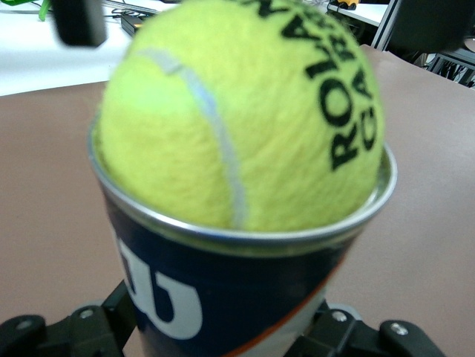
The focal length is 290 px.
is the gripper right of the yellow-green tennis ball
no
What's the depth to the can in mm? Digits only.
74
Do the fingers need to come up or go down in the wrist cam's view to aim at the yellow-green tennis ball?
up
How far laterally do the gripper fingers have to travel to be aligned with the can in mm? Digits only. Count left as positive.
-7
